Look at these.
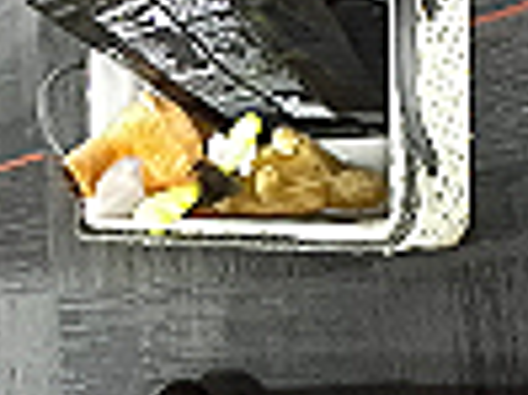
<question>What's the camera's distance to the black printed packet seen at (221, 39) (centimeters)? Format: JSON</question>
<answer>{"answer_cm": 41.3}</answer>
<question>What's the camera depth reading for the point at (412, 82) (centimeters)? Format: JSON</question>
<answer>{"answer_cm": 30.4}</answer>
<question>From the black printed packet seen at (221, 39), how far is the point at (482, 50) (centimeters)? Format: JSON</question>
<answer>{"answer_cm": 27.0}</answer>
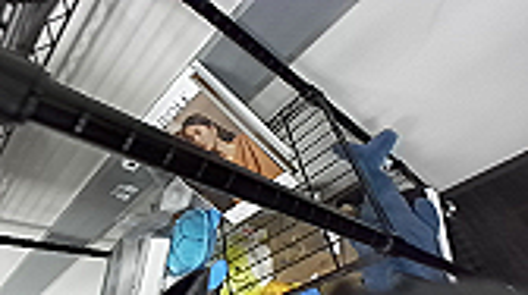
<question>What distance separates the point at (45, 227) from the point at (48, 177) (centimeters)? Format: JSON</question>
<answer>{"answer_cm": 29.1}</answer>
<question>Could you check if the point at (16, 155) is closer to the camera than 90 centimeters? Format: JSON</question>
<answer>{"answer": true}</answer>
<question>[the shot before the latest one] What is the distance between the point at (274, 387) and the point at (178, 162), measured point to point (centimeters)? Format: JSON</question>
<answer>{"answer_cm": 30.7}</answer>
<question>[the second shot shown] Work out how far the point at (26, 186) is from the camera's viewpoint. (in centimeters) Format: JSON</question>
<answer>{"answer_cm": 70.0}</answer>
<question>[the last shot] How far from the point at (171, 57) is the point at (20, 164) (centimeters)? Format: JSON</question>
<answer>{"answer_cm": 46.2}</answer>
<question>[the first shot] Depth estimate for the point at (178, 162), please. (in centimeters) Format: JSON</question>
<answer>{"answer_cm": 52.4}</answer>
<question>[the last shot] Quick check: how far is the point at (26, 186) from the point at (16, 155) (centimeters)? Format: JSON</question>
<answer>{"answer_cm": 12.9}</answer>
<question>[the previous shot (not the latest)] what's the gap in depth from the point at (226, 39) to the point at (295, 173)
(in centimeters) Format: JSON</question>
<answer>{"answer_cm": 6.4}</answer>
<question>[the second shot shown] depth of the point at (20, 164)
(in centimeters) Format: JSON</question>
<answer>{"answer_cm": 63.6}</answer>
